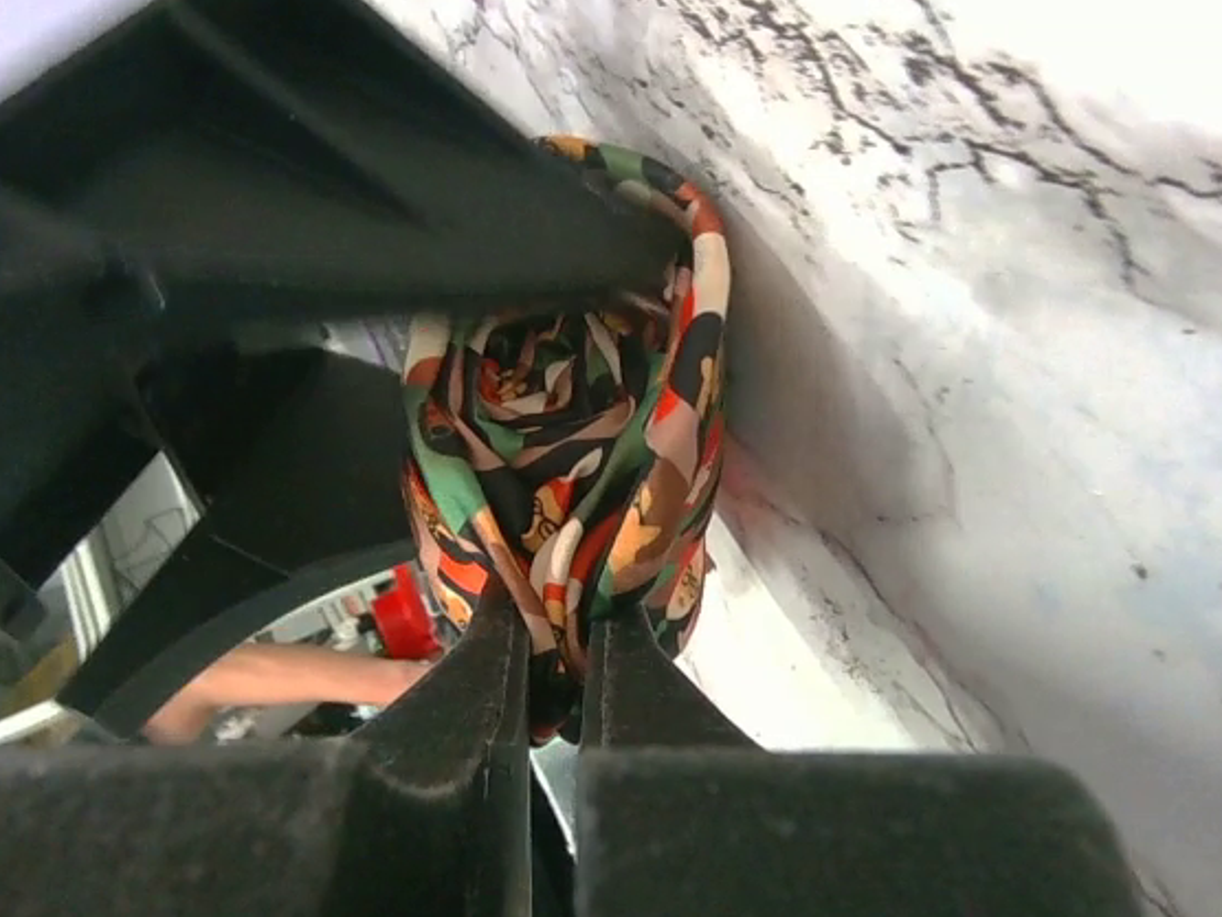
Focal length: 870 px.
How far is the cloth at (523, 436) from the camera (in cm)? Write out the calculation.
True span ≈ 4.4 cm
Opposite edges: (411, 432), (718, 445)
Span in the image = √((718 − 411)² + (445 − 432)²) = 307 px
Distance = focal length × true span ÷ span in the image = 870 × 4.4 ÷ 307 = 12.5 cm
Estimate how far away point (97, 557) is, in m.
2.194
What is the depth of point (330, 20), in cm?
13.3
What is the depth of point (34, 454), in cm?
15.7
